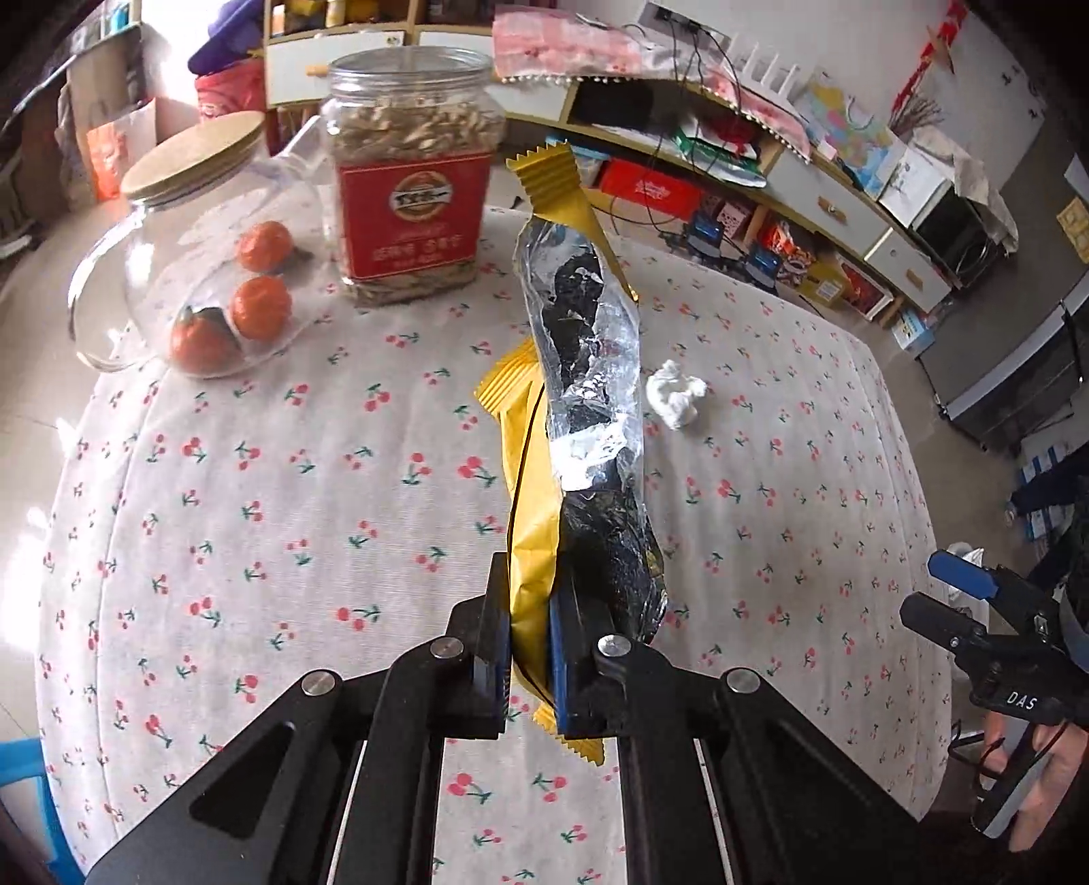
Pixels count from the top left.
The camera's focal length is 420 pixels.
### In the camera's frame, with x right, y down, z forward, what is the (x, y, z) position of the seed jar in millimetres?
(-55, -137, 159)

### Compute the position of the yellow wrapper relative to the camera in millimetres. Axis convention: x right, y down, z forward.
(11, -8, 96)

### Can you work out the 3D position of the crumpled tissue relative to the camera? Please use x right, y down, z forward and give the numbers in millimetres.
(84, -38, 233)

